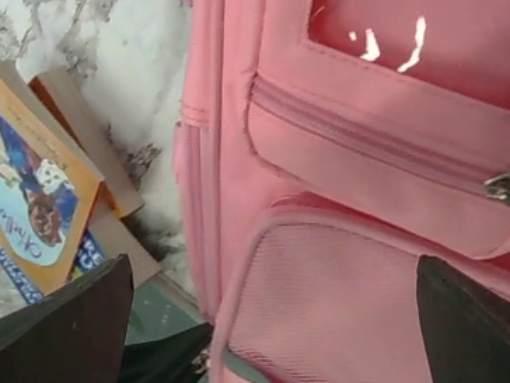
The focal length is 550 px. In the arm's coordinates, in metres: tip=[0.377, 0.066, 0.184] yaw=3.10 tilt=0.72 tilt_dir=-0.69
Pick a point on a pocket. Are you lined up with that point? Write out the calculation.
Pocket: at (407, 52)
Going straight down, the gripper lands at: (374, 189)
Error right in the image ≈ 0.008 m
Error up in the image ≈ 0.047 m
Image right, in the arm's axes = (cos(yaw), sin(yaw)) = (cos(3.10), sin(3.10)) = (-0.999, 0.042)
Image up, in the arm's axes = (-sin(yaw), cos(yaw)) = (-0.042, -0.999)
Move = error right × image right + error up × image up = 0.008 × (-0.999, 0.042) + 0.047 × (-0.042, -0.999) = (-0.010, -0.047) m
Target = tip + move = (0.377, 0.066) + (-0.010, -0.047) = (0.367, 0.019) m
Length of the move = √((-0.010)² + (-0.047)²) = 0.048 m
Lined up (within 0.02 m)? 0.048 ≥ 0.02, so no
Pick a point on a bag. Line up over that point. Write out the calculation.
Bag: at (463, 59)
Going straight down, the gripper lands at: (374, 189)
Error right in the image ≈ 0.024 m
Error up in the image ≈ 0.047 m
Image right, in the arm's axes = (cos(yaw), sin(yaw)) = (cos(3.10), sin(3.10)) = (-0.999, 0.042)
Image up, in the arm's axes = (-sin(yaw), cos(yaw)) = (-0.042, -0.999)
Move = error right × image right + error up × image up = 0.024 × (-0.999, 0.042) + 0.047 × (-0.042, -0.999) = (-0.026, -0.046) m
Target = tip + move = (0.377, 0.066) + (-0.026, -0.046) = (0.351, 0.020) m
Length of the move = √((-0.026)² + (-0.046)²) = 0.053 m
Already lined up (within 0.02 m)? 0.053 ≥ 0.02, so no
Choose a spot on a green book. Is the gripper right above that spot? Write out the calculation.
Green book: at (164, 310)
Going straight down, the gripper lands at: (374, 189)
Error right in the image ≈ -0.246 m
Error up in the image ≈ -0.222 m
Image right, in the arm's axes = (cos(yaw), sin(yaw)) = (cos(3.10), sin(3.10)) = (-0.999, 0.042)
Image up, in the arm's axes = (-sin(yaw), cos(yaw)) = (-0.042, -0.999)
Move = error right × image right + error up × image up = -0.246 × (-0.999, 0.042) + (-0.222) × (-0.042, -0.999) = (0.255, 0.211) m
Target = tip + move = (0.377, 0.066) + (0.255, 0.211) = (0.632, 0.277) m
Length of the move = √(0.255² + 0.211²) = 0.331 m
Lined up (within 0.02 m)? 0.331 ≥ 0.02, so no
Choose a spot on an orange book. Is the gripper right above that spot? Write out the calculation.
Orange book: at (39, 181)
Going straight down, the gripper lands at: (374, 189)
Error right in the image ≈ -0.321 m
Error up in the image ≈ -0.097 m
Image right, in the arm's axes = (cos(yaw), sin(yaw)) = (cos(3.10), sin(3.10)) = (-0.999, 0.042)
Image up, in the arm's axes = (-sin(yaw), cos(yaw)) = (-0.042, -0.999)
Move = error right × image right + error up × image up = -0.321 × (-0.999, 0.042) + (-0.097) × (-0.042, -0.999) = (0.325, 0.083) m
Target = tip + move = (0.377, 0.066) + (0.325, 0.083) = (0.702, 0.149) m
Length of the move = √(0.325² + 0.083²) = 0.335 m
Lined up (within 0.02 m)? 0.335 ≥ 0.02, so no
